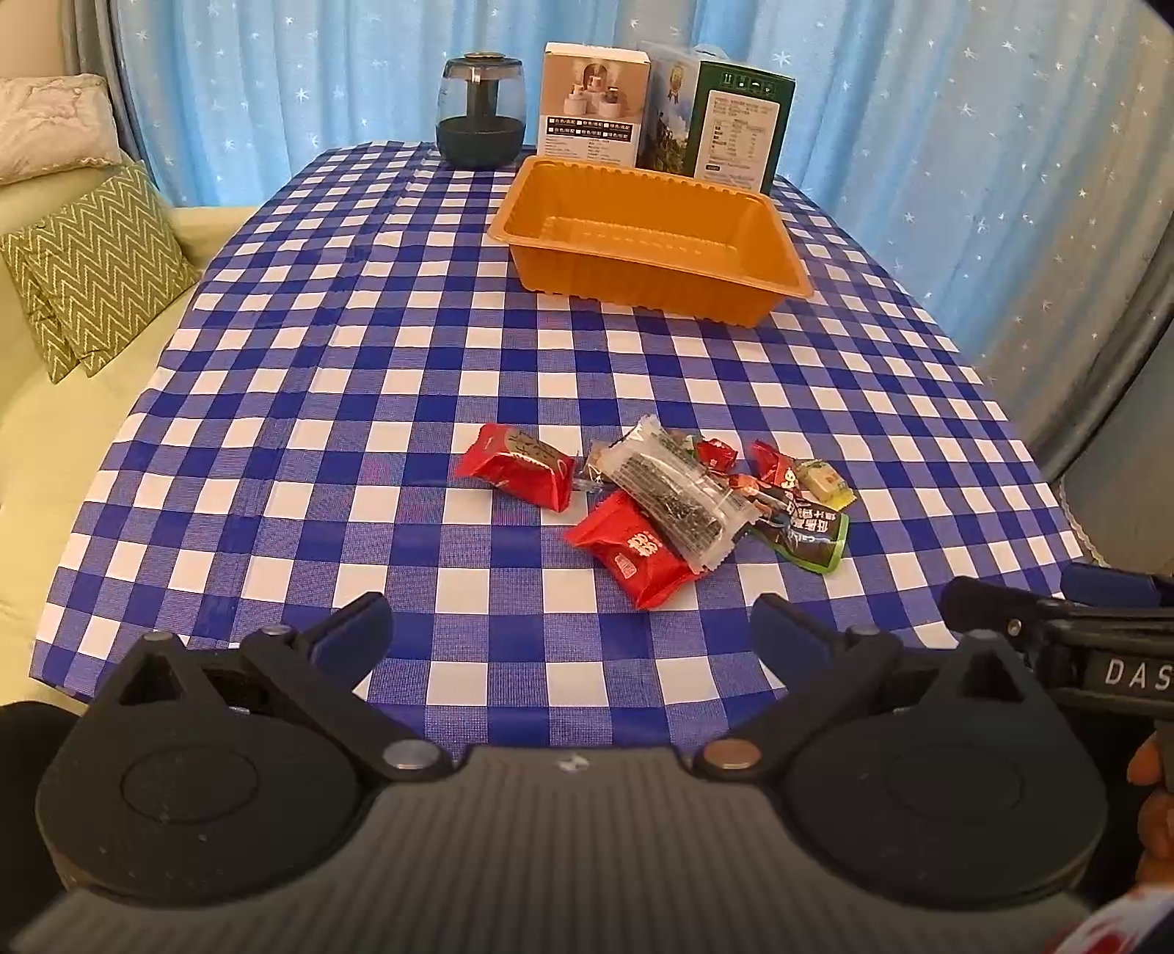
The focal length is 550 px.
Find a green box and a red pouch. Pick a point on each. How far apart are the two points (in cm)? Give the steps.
Green box: at (715, 117), depth ≈ 53.1 cm
Red pouch: at (515, 461), depth ≈ 30.2 cm
Gap in the image plane ≈ 45.0 cm
Depth gap = 53.1 - 30.2 = 22.9 cm
Total distance = √(gap in the image plane² + depth gap²) = √(45.0² + 22.9²) = 50.5 cm
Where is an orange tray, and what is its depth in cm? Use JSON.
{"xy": [609, 233], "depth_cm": 55.2}
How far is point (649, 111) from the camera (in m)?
0.660
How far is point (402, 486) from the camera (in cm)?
31.9
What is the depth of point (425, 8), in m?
0.708
